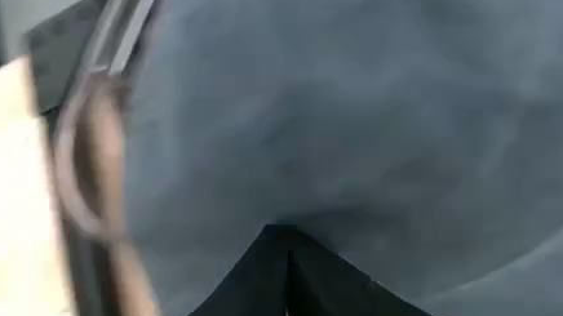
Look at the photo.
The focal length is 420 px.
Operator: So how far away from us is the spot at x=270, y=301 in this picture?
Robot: 67 mm
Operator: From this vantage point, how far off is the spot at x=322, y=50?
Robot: 104 mm
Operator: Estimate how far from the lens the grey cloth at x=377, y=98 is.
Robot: 105 mm
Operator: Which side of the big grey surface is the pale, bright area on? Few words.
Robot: On its left side
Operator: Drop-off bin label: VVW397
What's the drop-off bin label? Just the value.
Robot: VVW397
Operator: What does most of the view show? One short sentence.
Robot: Most of the view is a blurry, dark grey, softly creased surface that looks like fabric.
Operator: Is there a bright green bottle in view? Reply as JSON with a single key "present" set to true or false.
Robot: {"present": false}
